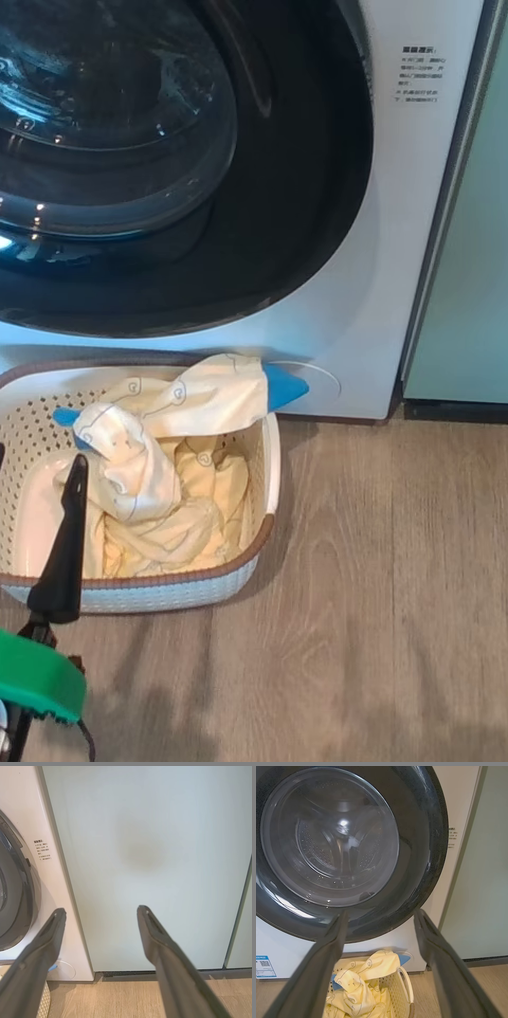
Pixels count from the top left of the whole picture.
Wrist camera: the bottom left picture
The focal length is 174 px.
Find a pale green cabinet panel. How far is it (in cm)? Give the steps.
Position in the image: (160, 868)
Endpoints: (67, 866), (248, 866)
Apparent size = 248 − 67 = 181 px
Physical size ≈ 41.2 cm
Depth = focal length × physical size / apparent size = 174 × 41.2 / 181 = 39.6 cm
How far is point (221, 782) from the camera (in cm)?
30.9
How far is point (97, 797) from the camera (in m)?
0.34
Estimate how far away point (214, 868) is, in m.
0.39
